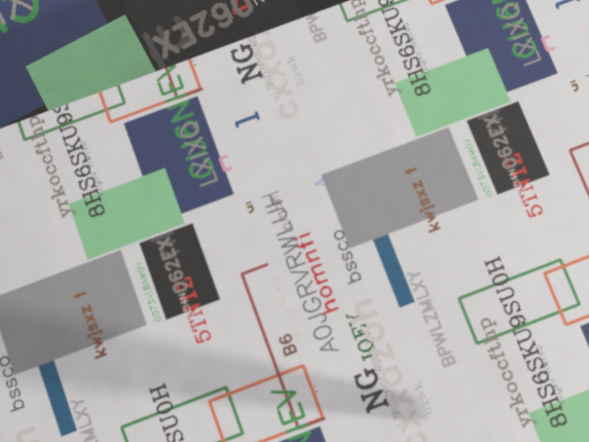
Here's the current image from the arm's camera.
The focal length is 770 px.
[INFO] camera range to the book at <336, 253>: 15.9 centimetres
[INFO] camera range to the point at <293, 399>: 15.5 centimetres
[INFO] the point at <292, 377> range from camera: 15.6 centimetres
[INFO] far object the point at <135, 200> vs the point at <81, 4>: the point at <81, 4>
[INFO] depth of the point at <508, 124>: 16.2 centimetres
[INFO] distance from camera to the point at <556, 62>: 16.3 centimetres
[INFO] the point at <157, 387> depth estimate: 15.6 centimetres
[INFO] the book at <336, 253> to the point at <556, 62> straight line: 6.2 centimetres
